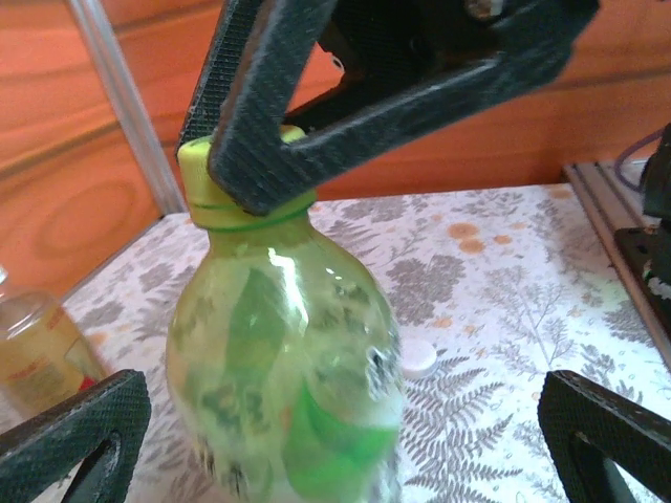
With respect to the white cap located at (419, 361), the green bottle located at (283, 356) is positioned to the left in the frame.
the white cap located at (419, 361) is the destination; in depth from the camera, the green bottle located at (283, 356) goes farther
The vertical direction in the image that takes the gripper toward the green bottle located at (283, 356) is up.
